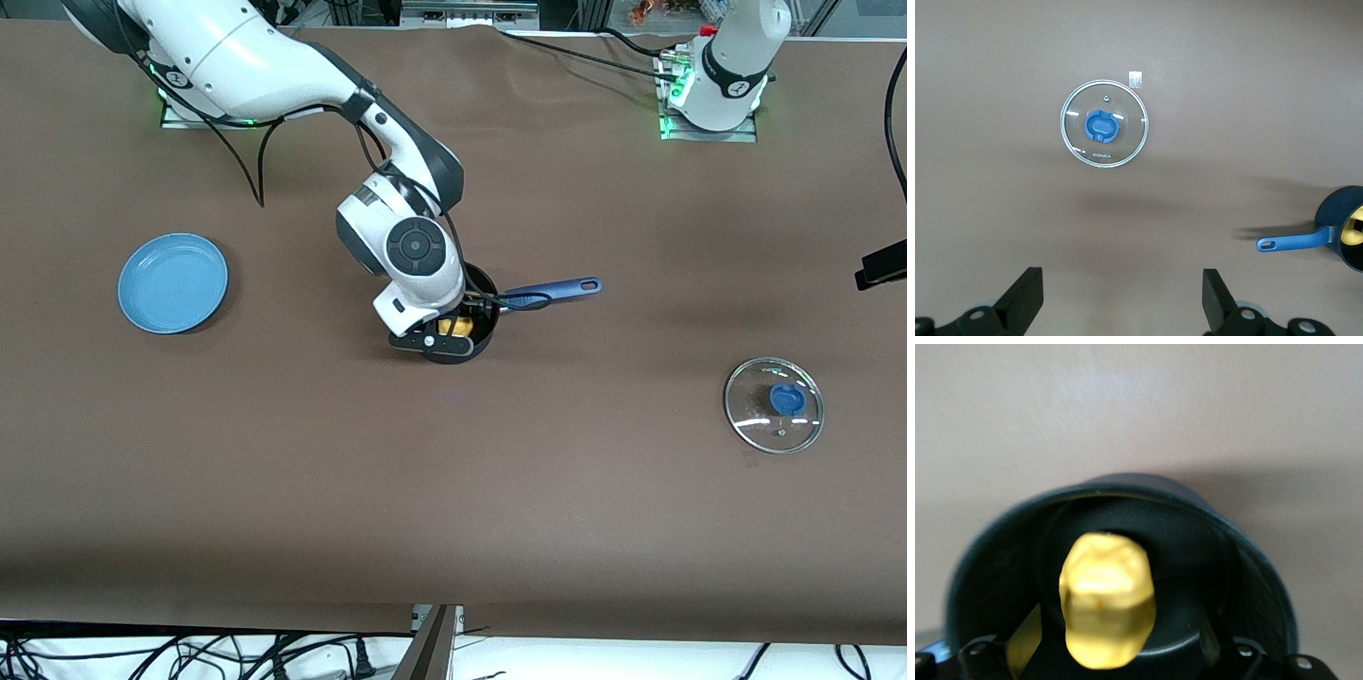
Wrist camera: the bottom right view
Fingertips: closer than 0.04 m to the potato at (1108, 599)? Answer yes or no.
yes
